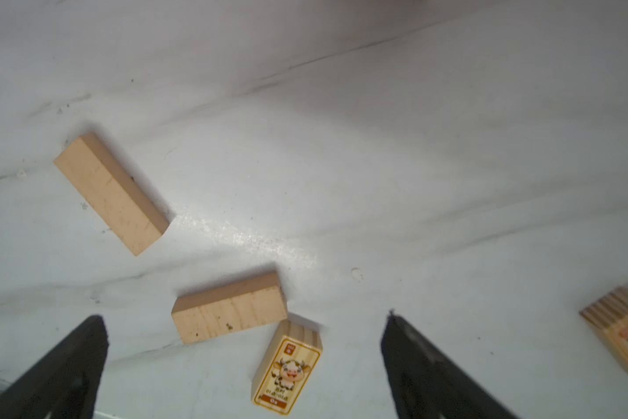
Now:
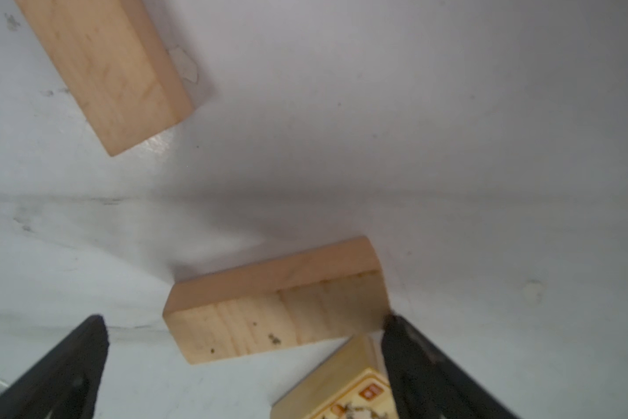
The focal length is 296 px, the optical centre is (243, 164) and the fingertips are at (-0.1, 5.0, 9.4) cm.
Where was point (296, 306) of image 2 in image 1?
[239, 306]
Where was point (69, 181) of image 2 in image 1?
[117, 271]
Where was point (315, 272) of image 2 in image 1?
[248, 288]
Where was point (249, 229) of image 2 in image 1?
[210, 272]
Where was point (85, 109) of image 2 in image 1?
[121, 238]
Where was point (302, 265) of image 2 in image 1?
[242, 285]
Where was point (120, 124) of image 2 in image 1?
[137, 242]
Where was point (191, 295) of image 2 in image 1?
[185, 303]
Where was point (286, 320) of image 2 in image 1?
[234, 314]
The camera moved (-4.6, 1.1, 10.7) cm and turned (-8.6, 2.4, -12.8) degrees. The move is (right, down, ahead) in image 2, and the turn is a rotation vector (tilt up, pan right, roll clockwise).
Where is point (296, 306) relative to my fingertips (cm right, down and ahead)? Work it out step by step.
Same point in image 1: (239, 306)
Lens distortion: small
Without the rotation = (239, 306) rotated by (8.6, -2.4, 12.8) degrees = (202, 250)
Parallax in x = 202 − 296 = -94 px
Pixels from centre = 202 − 243 = -41 px
Depth = (focal length × move right − pixels from centre × move ahead) / parallax = (296 × (-4.6) − (-41) × 10.7) / (-94) = (-1361.6 − (-438.7)) / (-94) = -922.9 / (-94) = 9.8 cm
Right of the camera ≈ 1.8 cm
Down from the camera ≈ 4.4 cm
Offset = (right, down, depth) − fingertips = (1.8, 4.4, 9.8) − (-0.1, 5.0, 9.4) = (1.9, -0.6, 0.4) cm
Between the fingers? maybe
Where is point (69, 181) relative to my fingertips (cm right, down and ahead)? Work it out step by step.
Same point in image 1: (117, 271)
Lens distortion: small, but non-square pixels can throw off triangulation
Depth by eye ≈ 10.6 cm
Right of the camera = (x − centre x) × depth / focal length = (69 − 243) × 10.6 / 296 = -6.2 cm
Down from the camera = (y − centre y) × depth / focal length = (181 − 164) × 10.6 / 296 = 0.6 cm
Offset = (right, down, depth) − fingertips = (-6.2, 0.6, 10.6) − (-0.1, 5.0, 9.4) = (-6.1, -4.4, 1.2) cm
Between the fingers? no
